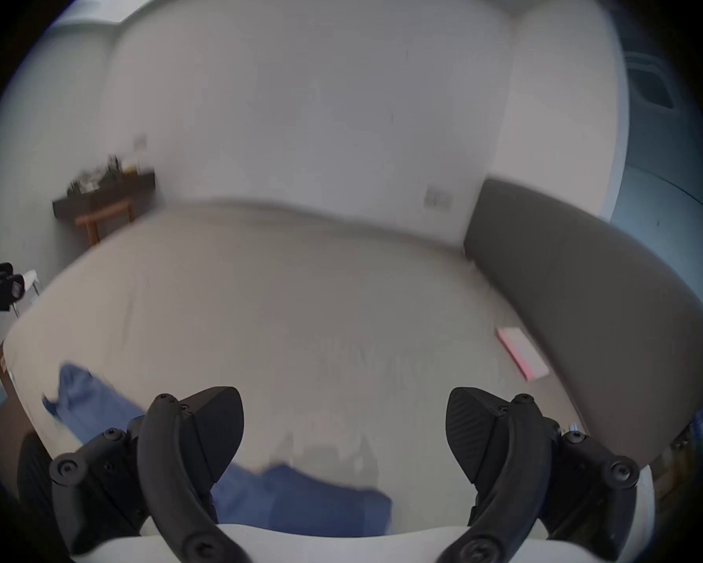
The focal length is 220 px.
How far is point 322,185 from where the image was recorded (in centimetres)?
122.0

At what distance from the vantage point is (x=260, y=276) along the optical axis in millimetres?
677

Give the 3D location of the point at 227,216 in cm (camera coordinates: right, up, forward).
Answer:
(-68.4, 36.8, 108.4)

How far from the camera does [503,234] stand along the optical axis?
3.044ft

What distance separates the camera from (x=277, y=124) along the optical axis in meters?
1.02

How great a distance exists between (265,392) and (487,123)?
1.64 m

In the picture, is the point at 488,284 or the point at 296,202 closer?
the point at 488,284

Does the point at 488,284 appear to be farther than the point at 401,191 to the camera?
No

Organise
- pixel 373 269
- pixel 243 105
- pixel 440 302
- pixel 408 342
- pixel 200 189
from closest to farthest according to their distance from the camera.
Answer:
pixel 408 342
pixel 440 302
pixel 373 269
pixel 243 105
pixel 200 189

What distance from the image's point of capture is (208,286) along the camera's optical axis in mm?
583

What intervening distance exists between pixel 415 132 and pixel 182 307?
4.403 ft

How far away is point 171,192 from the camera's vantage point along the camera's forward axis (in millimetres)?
1184

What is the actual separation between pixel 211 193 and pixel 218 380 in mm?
1339

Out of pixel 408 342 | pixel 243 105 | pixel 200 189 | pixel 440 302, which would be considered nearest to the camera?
pixel 408 342

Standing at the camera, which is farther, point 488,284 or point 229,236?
point 488,284

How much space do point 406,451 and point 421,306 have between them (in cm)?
47.6

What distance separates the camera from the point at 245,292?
0.60 m

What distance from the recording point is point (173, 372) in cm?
33.4

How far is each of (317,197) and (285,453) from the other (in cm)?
125.3

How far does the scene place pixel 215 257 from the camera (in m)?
0.72

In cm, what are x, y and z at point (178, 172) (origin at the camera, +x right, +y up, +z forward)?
(-119.4, 77.4, 111.4)

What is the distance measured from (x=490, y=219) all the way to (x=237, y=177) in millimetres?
1503

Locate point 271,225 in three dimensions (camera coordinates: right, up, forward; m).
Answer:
(-0.402, 0.282, 1.049)
